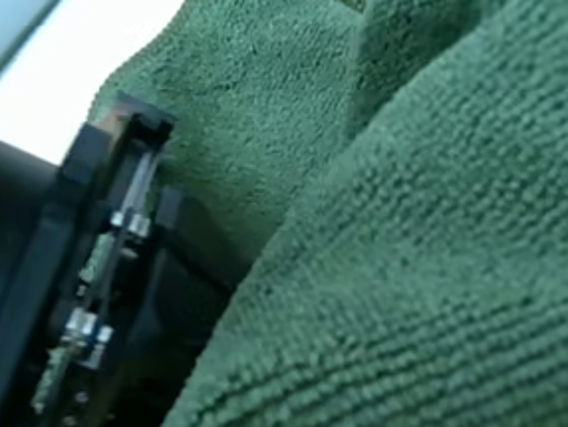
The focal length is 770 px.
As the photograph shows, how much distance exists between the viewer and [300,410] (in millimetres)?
84

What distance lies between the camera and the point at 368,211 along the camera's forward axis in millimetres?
99

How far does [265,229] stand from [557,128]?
0.459 ft

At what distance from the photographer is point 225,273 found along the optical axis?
181mm

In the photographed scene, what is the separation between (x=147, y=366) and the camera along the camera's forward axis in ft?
0.52

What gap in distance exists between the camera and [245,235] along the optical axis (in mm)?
230

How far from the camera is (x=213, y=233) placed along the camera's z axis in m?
0.19

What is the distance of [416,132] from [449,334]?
1.14 inches

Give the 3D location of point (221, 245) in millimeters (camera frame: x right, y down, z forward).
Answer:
(-15, 8, 185)

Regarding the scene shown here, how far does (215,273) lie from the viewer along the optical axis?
0.18m

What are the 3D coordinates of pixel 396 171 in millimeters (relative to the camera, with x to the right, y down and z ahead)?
(14, -5, 100)

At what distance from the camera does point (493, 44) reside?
4.07 inches

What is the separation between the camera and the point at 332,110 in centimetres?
24.2

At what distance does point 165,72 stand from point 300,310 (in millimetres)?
180

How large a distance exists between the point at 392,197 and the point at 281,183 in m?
0.14

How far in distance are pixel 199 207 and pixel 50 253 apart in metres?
0.05

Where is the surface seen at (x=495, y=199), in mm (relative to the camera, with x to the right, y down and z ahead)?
(26, -2, 95)

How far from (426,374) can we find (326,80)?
0.17 meters
